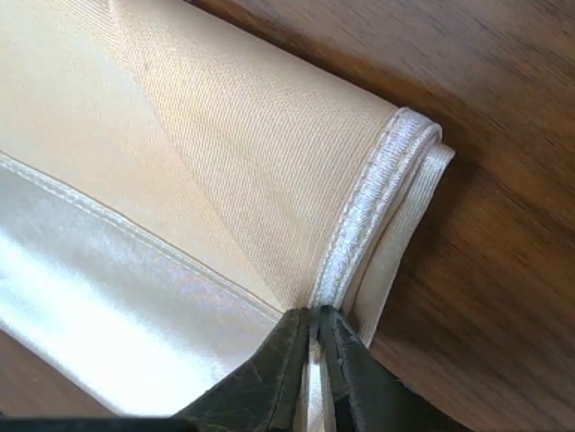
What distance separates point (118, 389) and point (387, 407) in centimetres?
17.8

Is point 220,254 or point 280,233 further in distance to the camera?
point 220,254

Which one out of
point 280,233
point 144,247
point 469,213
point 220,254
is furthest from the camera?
point 144,247

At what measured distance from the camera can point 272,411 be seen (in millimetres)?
81

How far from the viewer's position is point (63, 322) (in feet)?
0.763

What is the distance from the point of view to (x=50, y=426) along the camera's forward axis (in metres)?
0.034

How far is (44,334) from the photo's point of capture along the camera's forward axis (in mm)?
246

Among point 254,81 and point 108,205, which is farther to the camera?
point 108,205

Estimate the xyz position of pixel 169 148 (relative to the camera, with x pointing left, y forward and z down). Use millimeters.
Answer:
(29, 151, -17)

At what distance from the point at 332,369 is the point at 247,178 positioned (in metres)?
0.054

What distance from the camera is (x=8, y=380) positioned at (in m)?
0.329

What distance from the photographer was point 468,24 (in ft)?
0.331

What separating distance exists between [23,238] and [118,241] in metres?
0.051

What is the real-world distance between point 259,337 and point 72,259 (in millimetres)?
78

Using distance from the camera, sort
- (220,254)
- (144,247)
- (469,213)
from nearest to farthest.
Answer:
(469,213) < (220,254) < (144,247)

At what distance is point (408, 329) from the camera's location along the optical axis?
0.470ft

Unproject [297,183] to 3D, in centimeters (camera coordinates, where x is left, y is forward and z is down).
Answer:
(-0.2, 12.9, -0.7)

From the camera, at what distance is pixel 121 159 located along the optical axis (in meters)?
0.164

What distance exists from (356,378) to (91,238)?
4.96 inches

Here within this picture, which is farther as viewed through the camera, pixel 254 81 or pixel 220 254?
pixel 220 254

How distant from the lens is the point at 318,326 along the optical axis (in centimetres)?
13.1

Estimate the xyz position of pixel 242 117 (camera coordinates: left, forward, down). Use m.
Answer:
(0.010, 0.131, -0.021)

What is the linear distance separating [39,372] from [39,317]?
0.070 meters
